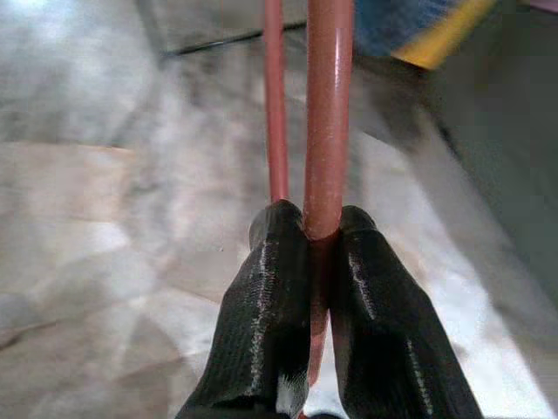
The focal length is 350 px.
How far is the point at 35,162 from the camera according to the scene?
89.8cm

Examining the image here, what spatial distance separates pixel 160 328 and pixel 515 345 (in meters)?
0.786

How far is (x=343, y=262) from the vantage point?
0.072 m

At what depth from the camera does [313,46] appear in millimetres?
68

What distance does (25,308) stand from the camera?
789 mm

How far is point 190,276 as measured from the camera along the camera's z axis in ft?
2.632

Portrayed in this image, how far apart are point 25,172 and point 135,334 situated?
0.502 metres

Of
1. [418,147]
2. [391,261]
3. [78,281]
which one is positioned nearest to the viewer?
[391,261]

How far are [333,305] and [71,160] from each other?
3.268 feet

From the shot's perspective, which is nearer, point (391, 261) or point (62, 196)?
point (391, 261)

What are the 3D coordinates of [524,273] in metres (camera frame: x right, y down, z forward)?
(0.586, 0.157, 0.844)

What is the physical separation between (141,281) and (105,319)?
0.109 m

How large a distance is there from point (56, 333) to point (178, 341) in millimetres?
272

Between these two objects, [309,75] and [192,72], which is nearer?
[309,75]

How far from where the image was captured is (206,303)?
2.557 ft

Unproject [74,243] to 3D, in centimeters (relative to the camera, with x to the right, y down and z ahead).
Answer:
(-47.7, 8.3, 83.1)

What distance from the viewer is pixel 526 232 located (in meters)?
0.798

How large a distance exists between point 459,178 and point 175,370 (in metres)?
0.818

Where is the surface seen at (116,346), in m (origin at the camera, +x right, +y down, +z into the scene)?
(-0.344, 0.296, 0.754)

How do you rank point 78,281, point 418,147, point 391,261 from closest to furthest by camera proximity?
1. point 391,261
2. point 78,281
3. point 418,147

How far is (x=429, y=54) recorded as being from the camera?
80.1 cm

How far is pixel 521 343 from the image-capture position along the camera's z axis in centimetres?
79.8

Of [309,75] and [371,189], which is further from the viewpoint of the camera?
[371,189]
